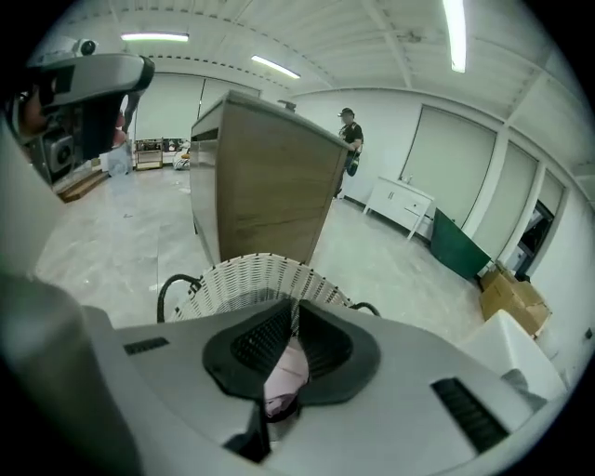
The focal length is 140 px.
(1) Depth of point (323, 203) from the viewer? (in cm) Roughly is fine. Return JSON.
Solution: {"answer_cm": 57}
(2) Which is the far one, point (251, 166) or the basket at (241, 274)? Return JSON.
Solution: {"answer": "basket at (241, 274)"}
(3) Let me know the depth of point (226, 214). (in cm) Roughly is fine. Return JSON.
Solution: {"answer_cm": 31}
(4) How far is point (299, 140) from where the picture was taken? (in cm) Roughly is fine. Return JSON.
Solution: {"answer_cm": 33}
(5) How much distance separates the camera from point (229, 294)? (in cm) Roughly is fine. Return JSON.
Solution: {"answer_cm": 36}
(6) Between point (178, 241) and point (370, 202), which is further from where the shot was taken? Return JSON.
Solution: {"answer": "point (370, 202)"}
(7) Based on this photo, what's the distance between the basket at (241, 274) and point (323, 203)? (in cm) Roughly is fine. Return JSON.
Solution: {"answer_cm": 41}
(8) Estimate the real-world distance between point (178, 241) and point (226, 214). (in cm) Roughly is fine. Return JSON.
Solution: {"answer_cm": 89}
